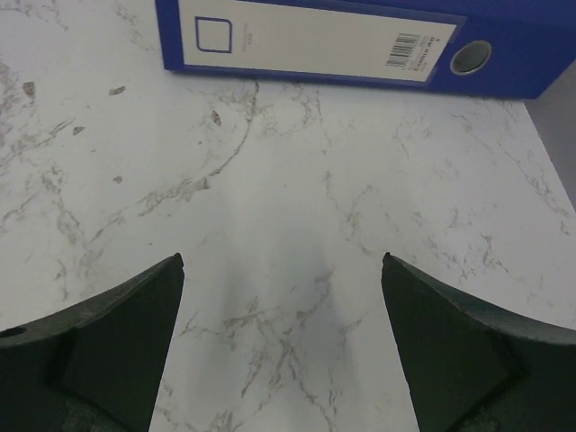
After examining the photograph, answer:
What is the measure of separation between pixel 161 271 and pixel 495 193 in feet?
0.842

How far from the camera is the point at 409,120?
287mm

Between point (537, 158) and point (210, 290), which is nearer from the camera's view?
point (210, 290)

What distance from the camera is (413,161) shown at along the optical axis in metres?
0.271

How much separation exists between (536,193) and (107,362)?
316mm

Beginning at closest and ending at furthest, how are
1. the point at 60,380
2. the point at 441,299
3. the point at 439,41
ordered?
1. the point at 60,380
2. the point at 441,299
3. the point at 439,41

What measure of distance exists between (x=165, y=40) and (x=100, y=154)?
0.088m

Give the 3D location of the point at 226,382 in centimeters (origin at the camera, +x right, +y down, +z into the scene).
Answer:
(-3.2, 8.9, 18.9)

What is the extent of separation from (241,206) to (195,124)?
72 mm

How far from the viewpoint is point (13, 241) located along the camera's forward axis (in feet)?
0.656

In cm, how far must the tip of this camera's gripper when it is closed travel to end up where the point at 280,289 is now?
6.9

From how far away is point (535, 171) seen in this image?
0.946 feet

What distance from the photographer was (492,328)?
76mm

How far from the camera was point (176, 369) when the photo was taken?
0.188m

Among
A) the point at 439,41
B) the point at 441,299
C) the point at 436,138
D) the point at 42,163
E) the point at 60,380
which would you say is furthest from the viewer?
the point at 436,138

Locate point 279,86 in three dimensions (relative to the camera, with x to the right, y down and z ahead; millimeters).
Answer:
(-5, -103, 278)

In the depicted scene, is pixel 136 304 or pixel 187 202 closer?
pixel 136 304

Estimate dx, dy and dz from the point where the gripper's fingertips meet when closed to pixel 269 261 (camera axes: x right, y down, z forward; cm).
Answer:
(-0.9, 0.7, 7.1)

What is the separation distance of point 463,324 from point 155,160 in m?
0.210

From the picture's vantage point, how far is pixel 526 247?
0.257 meters

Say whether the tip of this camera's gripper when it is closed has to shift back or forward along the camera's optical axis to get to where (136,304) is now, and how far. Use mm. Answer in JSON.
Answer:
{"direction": "back", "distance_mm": 45}

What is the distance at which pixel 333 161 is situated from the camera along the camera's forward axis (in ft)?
0.848

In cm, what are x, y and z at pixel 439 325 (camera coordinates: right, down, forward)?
(4.2, 3.0, 9.5)

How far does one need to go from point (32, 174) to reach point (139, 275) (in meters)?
0.151

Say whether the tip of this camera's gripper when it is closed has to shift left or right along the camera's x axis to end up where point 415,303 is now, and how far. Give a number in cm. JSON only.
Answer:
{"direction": "right", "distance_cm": 4.4}

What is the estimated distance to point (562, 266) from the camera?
0.837 feet

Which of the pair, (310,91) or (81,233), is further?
(310,91)
